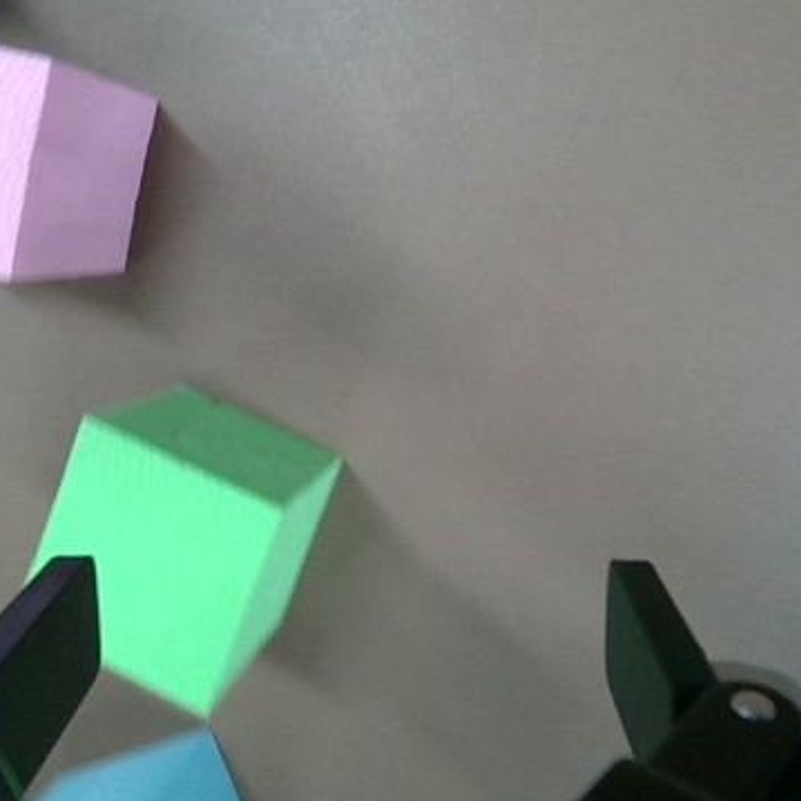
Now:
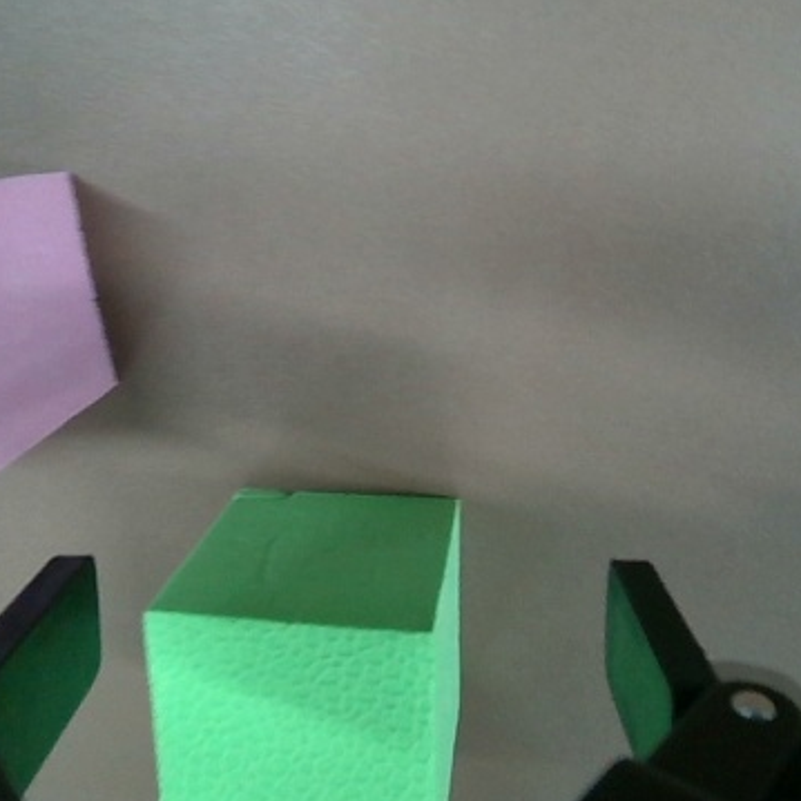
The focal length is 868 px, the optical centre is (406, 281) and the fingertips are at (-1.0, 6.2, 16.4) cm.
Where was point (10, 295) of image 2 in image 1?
[84, 163]
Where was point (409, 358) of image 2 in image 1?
[348, 333]
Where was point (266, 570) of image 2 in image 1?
[179, 431]
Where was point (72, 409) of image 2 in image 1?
[89, 268]
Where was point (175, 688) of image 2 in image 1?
[80, 479]
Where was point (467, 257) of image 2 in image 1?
[421, 271]
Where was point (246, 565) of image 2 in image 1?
[166, 423]
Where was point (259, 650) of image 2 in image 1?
[153, 473]
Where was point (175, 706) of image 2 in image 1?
[74, 493]
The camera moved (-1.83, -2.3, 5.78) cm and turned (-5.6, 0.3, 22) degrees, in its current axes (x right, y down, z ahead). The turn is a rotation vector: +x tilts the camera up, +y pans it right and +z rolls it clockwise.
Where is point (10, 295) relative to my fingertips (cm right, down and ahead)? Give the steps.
In image 1: (84, 163)
Lens distortion: small
Corrected for the turn = (84, 163) rotated by (5.6, -0.3, -22) degrees = (38, 210)
Disparity in y = 210 − 295 = -85 px
Pixels from centre = 210 − 281 = -71 px
Depth = (focal length × move down − pixels from centre × move ahead) / disparity = (868 × (-2.3) − (-71) × 5.78) / (-85) = (-1996.4 − (-410.38)) / (-85) = -1586.02 / (-85) = 18.7 cm
Right of the camera = (x − centre x) × depth / focal length = (10 − 406) × 18.7 / 868 = -8.5 cm
Down from the camera = (y − centre y) × depth / focal length = (295 − 281) × 18.7 / 868 = 0.3 cm
Offset = (right, down, depth) − fingertips = (-8.5, 0.3, 18.7) − (-1.0, 6.2, 16.4) = (-7.5, -5.9, 2.3) cm
Would the fingertips close on that exact spot? no
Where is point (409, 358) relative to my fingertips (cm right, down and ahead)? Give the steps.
In image 1: (348, 333)
Lens distortion: small
Corrected for the turn = (348, 333) rotated by (5.6, -0.3, -22) degrees = (351, 269)
Disparity in y = 269 − 358 = -89 px
Pixels from centre = 269 − 281 = -12 px
Depth = (focal length × move down − pixels from centre × move ahead) / disparity = (868 × (-2.3) − (-12) × 5.78) / (-89) = (-1996.4 − (-69.36)) / (-89) = -1927.04 / (-89) = 21.7 cm
Right of the camera = (x − centre x) × depth / focal length = (409 − 406) × 21.7 / 868 = 0.1 cm
Down from the camera = (y − centre y) × depth / focal length = (358 − 281) × 21.7 / 868 = 1.9 cm
Offset = (right, down, depth) − fingertips = (0.1, 1.9, 21.7) − (-1.0, 6.2, 16.4) = (1.1, -4.3, 5.3) cm
Would the fingertips close on that exact spot? no
